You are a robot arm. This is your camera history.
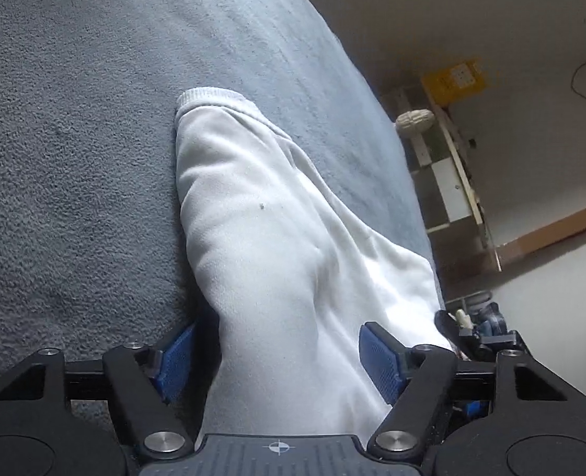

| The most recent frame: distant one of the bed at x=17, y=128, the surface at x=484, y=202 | surface at x=484, y=202 |
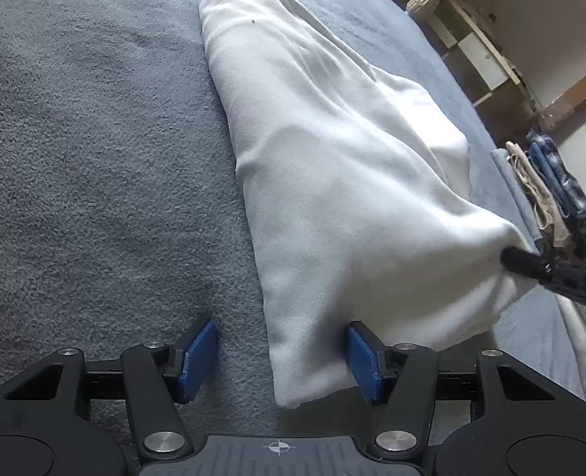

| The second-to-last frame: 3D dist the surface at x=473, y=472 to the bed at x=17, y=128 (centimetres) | 16.4 |
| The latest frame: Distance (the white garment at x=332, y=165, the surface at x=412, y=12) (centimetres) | 127.4 |
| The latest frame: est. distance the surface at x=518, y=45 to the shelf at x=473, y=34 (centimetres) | 47.1 |
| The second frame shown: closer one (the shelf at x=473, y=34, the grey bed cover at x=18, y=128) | grey bed cover |
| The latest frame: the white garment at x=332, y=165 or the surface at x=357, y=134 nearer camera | white garment at x=332, y=165 |
